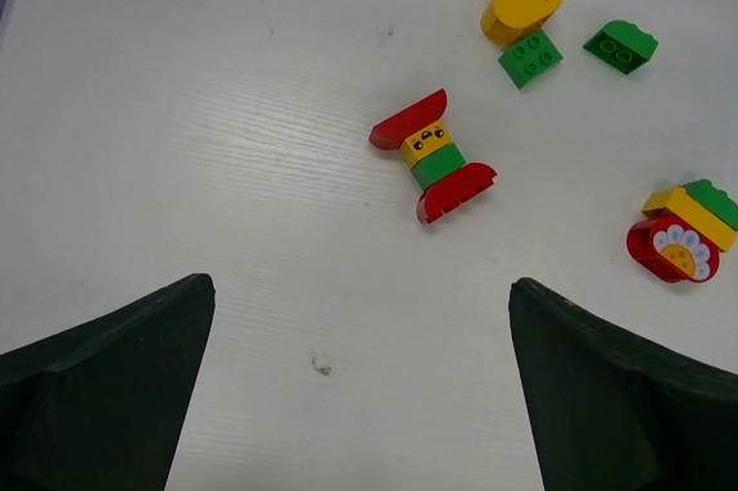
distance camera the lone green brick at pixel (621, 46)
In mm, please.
412 millimetres.
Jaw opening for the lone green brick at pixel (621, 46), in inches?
Somewhere near 2 inches.
